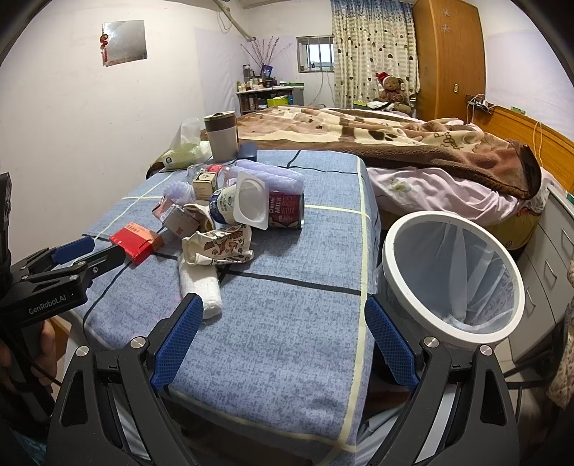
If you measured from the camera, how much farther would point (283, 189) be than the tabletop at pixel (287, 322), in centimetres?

approximately 7.5 centimetres

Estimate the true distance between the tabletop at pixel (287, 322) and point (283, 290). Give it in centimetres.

approximately 3.9 centimetres

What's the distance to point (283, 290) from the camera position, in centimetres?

approximately 23.0 centimetres

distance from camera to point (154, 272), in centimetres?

approximately 26.4 centimetres

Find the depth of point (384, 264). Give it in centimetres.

approximately 24.3 centimetres

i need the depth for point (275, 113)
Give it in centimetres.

approximately 142.6 centimetres

